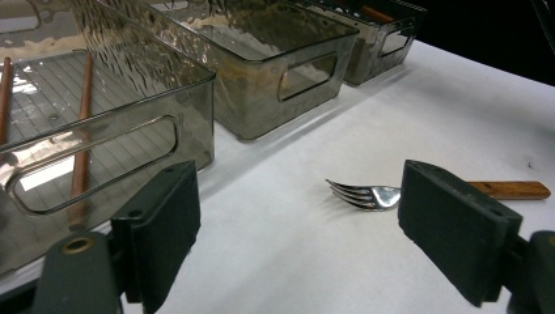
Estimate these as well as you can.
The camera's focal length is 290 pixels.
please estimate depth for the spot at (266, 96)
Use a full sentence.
The camera sees the spot at (266, 96) at a depth of 9.2 inches.

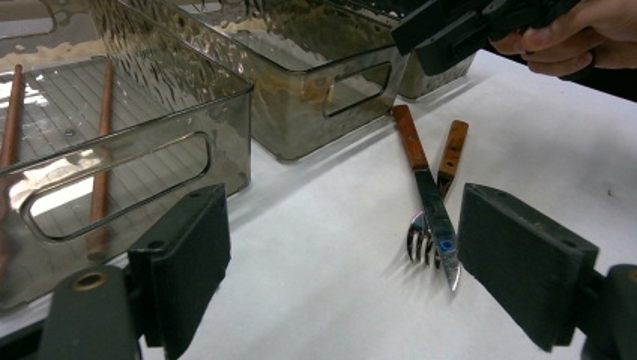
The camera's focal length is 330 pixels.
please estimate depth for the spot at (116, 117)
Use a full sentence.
The camera sees the spot at (116, 117) at a depth of 10.6 inches.

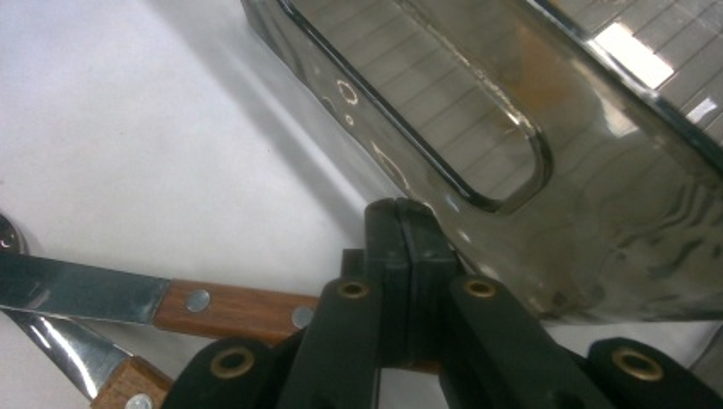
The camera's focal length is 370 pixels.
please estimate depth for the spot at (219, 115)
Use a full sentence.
The camera sees the spot at (219, 115) at a depth of 5.0 inches.

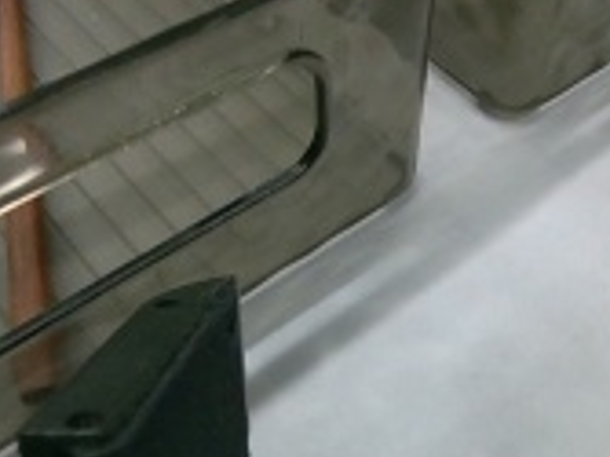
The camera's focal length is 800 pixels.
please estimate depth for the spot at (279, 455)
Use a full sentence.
The camera sees the spot at (279, 455) at a depth of 6.4 inches.

